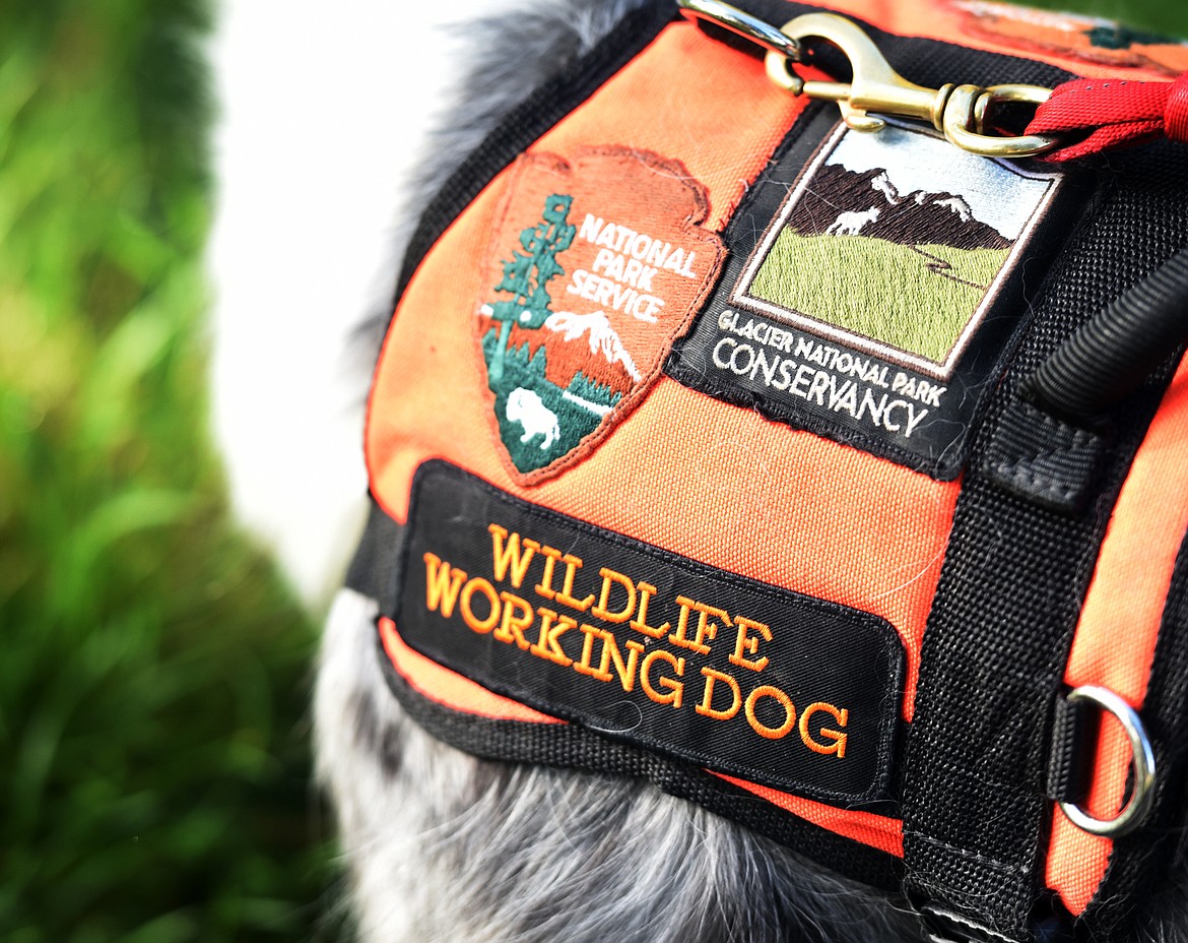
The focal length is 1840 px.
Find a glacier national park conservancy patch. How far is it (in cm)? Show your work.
Location: (872, 291)
Endpoints: (740, 404), (1036, 166)
Size in the image = √((1036 − 740)² + (404 − 166)²) = 380 px
Actual size ≈ 8.6 cm
Depth = focal length × actual size / size in the image = 1840 × 8.6 / 380 = 41.6 cm
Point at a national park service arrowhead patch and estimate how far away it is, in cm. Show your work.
Location: (587, 295)
Endpoints: (521, 479), (640, 152)
Size in the image = √((640 − 521)² + (479 − 152)²) = 348 px
Actual size ≈ 8.3 cm
Depth = focal length × actual size / size in the image = 1840 × 8.3 / 348 = 43.9 cm
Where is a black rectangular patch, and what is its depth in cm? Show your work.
Location: (649, 643)
Endpoints: (406, 547), (892, 736)
Size in the image = √((892 − 406)² + (736 − 547)²) = 521 px
Actual size ≈ 12.2 cm
Depth = focal length × actual size / size in the image = 1840 × 12.2 / 521 = 43.1 cm
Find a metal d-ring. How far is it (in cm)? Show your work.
Location: (1137, 767)
Endpoints: (1117, 695), (1120, 835)
Size in the image = √((1120 − 1117)² + (835 − 695)²) = 140 px
Actual size ≈ 2.9 cm
Depth = focal length × actual size / size in the image = 1840 × 2.9 / 140 = 38.1 cm
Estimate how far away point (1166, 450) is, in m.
0.38
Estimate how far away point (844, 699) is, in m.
0.41
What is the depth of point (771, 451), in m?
0.41
